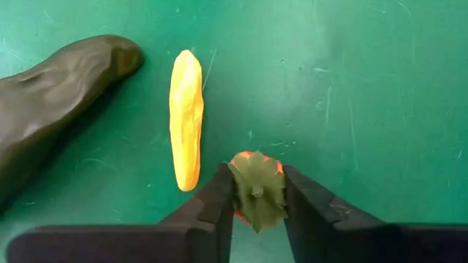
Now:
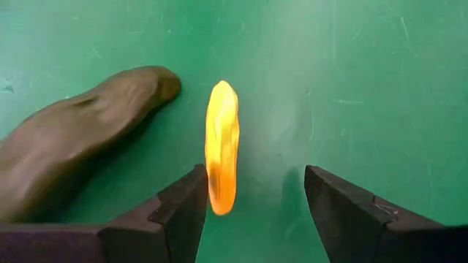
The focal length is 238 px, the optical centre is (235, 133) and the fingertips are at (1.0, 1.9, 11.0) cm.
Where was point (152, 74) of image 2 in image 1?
[106, 45]
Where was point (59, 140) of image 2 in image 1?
[5, 123]
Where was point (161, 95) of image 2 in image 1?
[118, 69]
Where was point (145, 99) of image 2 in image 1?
[97, 75]
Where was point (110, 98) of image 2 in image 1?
[60, 74]
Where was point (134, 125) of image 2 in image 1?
[90, 103]
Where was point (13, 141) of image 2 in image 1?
out of view
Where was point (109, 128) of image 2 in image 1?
[60, 107]
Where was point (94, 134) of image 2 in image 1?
[44, 114]
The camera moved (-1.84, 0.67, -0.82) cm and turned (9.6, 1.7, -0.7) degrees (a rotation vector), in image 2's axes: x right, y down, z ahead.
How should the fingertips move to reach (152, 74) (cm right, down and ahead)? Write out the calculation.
In image 1: (106, 45)
Lens distortion: small
Without the rotation = (106, 45) rotated by (-9.6, -1.7, 0.7) degrees = (104, 86)
Parallax in x = 104 - 152 = -48 px
Pixels from centre = 104 - 235 = -131 px
Depth = (focal length · move right - pixels from centre · move ahead) / parallax = (238 · (-1.84) - (-131) · (-0.82)) / (-48) = (-437.92 - 107.42) / (-48) = -545.34 / (-48) = 11.4 cm
Right of the camera = (x - centre x) · depth / focal length = (152 - 235) · 11.4 / 238 = -4.0 cm
Down from the camera = (y - centre y) · depth / focal length = (74 - 133) · 11.4 / 238 = -2.8 cm
Offset = (right, down, depth) - fingertips = (-4.0, -2.8, 11.4) - (1.0, 1.9, 11.0) = (-5.0, -4.7, 0.4) cm
Would the fingertips close on that exact spot? no
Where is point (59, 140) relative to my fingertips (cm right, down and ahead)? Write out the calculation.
In image 1: (5, 123)
Lens distortion: small
Without the rotation = (5, 123) rotated by (-9.6, -1.7, 0.7) degrees = (-11, 160)
Parallax in x = -11 - 59 = -70 px
Pixels from centre = -11 - 235 = -246 px
Depth = (focal length · move right - pixels from centre · move ahead) / parallax = (238 · (-1.84) - (-246) · (-0.82)) / (-70) = (-437.92 - 201.72) / (-70) = -639.64 / (-70) = 9.1 cm
Right of the camera = (x - centre x) · depth / focal length = (59 - 235) · 9.1 / 238 = -6.7 cm
Down from the camera = (y - centre y) · depth / focal length = (140 - 133) · 9.1 / 238 = 0.3 cm
Offset = (right, down, depth) - fingertips = (-6.7, 0.3, 9.1) - (1.0, 1.9, 11.0) = (-7.7, -1.6, -1.9) cm
Would the fingertips close on that exact spot? no
